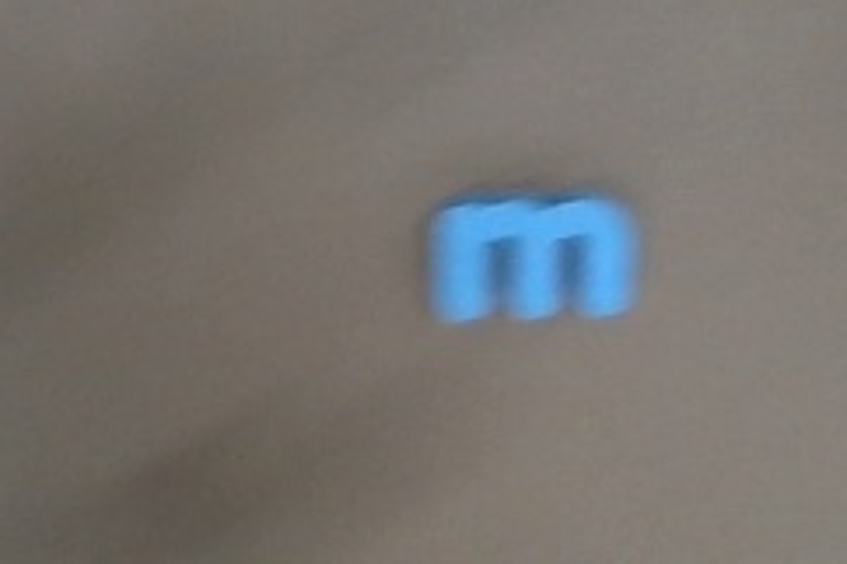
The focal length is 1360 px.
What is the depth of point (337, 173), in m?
0.265
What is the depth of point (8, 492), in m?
0.276
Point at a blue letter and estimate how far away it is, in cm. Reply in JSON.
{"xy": [523, 236], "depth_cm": 26.3}
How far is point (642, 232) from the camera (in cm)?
27.0
